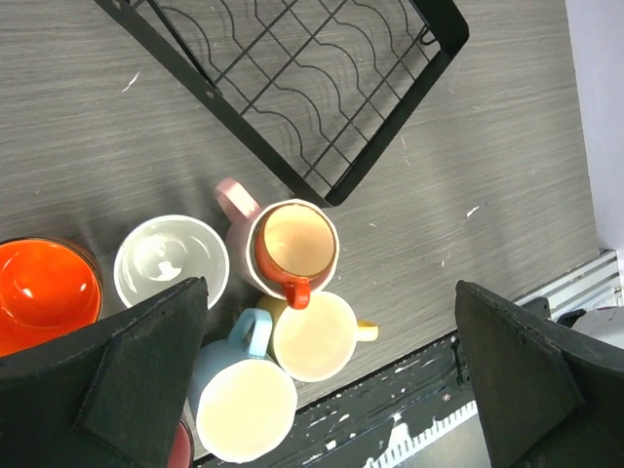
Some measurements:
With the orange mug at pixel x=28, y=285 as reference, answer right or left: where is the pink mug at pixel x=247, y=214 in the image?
Right
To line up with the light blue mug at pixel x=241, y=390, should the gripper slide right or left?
Left
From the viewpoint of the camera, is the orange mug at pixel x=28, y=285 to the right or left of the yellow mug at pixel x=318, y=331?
Left
